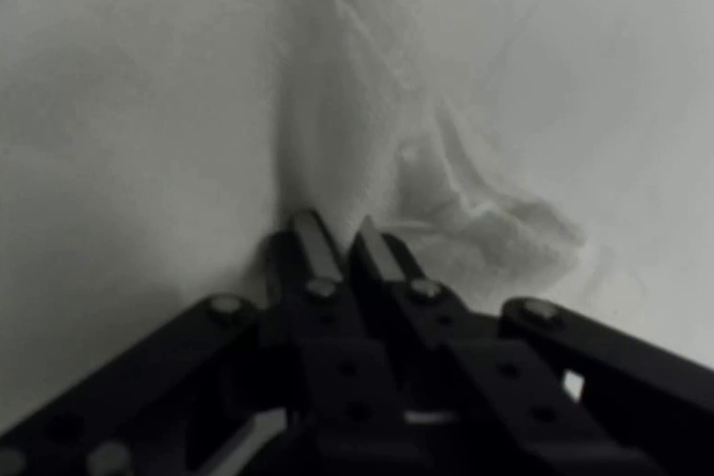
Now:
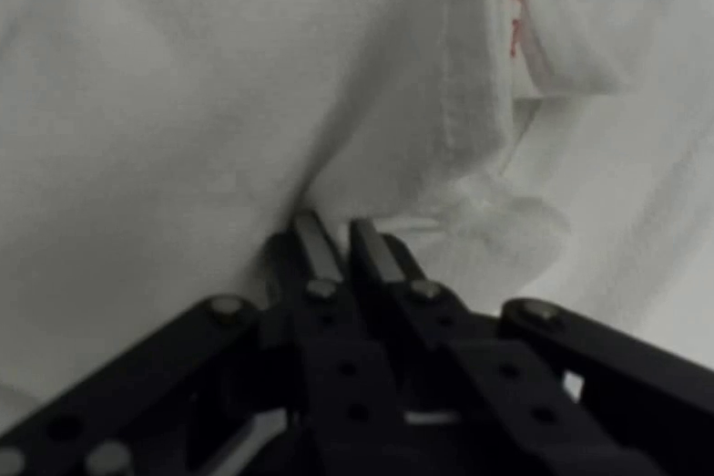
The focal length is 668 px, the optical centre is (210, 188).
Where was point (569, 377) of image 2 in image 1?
on the gripper
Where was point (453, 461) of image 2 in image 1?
on the gripper
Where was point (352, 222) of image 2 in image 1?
moved
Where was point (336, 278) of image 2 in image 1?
on the gripper
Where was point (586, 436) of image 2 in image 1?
on the gripper
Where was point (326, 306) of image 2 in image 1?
on the gripper
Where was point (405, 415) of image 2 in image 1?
on the gripper
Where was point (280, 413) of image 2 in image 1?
on the gripper
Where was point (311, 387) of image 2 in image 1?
on the gripper
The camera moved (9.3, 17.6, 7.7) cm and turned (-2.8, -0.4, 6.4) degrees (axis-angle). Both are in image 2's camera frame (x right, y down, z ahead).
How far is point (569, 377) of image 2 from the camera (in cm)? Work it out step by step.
Same point in image 1: it moves with the camera, so can't triangulate
Estimated depth ≈ 11.4 cm
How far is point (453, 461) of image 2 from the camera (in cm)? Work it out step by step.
Same point in image 1: it moves with the camera, so can't triangulate
Estimated depth ≈ 8.6 cm
